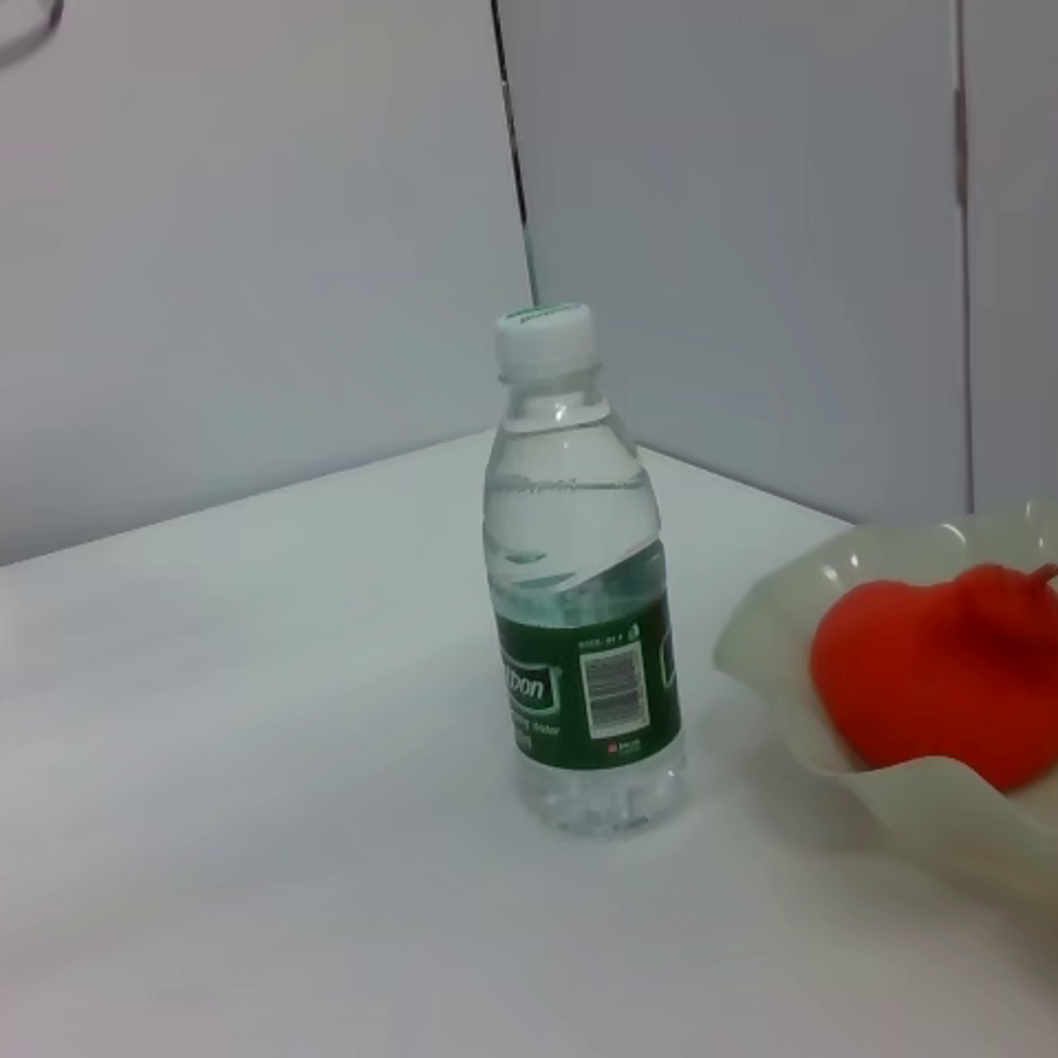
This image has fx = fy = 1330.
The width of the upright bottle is 0.059 m.
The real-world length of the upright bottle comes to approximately 0.180 m.
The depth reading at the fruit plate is 0.378 m.
